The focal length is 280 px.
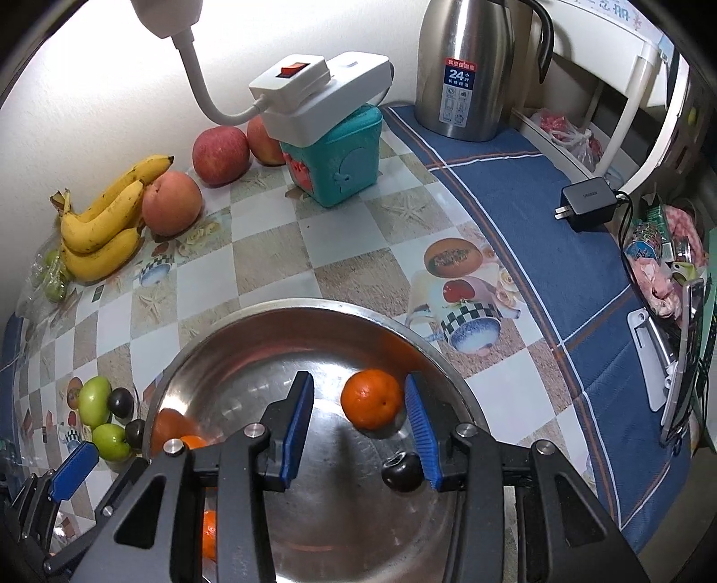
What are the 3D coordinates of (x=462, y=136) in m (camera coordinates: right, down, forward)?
(0.143, -0.233, 0.300)

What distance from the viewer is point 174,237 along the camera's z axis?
0.26 m

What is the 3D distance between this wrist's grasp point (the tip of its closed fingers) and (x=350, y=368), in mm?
58

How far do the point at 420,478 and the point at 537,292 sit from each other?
0.590ft

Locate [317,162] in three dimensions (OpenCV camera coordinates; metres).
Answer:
(-0.032, -0.119, 0.200)

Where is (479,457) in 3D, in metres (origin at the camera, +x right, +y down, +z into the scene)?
(0.034, 0.041, 0.063)

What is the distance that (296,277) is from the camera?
0.22 meters

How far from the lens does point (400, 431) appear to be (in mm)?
169

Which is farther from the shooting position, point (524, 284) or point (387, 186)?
point (387, 186)

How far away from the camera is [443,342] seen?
192mm

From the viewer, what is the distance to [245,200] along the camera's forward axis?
269 millimetres

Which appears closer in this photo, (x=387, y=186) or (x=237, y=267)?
(x=237, y=267)

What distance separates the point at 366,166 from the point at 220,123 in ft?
0.48

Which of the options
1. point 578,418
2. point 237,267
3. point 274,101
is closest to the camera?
point 274,101

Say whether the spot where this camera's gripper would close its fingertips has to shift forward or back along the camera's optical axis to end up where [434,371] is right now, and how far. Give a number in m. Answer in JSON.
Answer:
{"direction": "forward", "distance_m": 0.027}

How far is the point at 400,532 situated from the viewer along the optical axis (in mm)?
138

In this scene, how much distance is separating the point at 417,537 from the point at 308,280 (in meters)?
0.21

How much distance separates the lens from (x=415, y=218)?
24.1cm

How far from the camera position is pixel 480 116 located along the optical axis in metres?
0.27

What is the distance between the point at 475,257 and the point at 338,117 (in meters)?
0.16

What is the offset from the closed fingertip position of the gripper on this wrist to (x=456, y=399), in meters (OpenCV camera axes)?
(0.057, 0.017, 0.018)

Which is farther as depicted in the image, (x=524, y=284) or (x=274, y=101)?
(x=524, y=284)

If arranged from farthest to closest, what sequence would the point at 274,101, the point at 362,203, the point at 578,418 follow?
1. the point at 362,203
2. the point at 578,418
3. the point at 274,101

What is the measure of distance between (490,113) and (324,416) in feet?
1.31

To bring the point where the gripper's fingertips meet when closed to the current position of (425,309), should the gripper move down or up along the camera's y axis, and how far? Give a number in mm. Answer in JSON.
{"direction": "up", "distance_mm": 36}

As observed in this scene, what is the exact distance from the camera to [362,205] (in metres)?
0.25

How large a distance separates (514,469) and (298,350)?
157mm
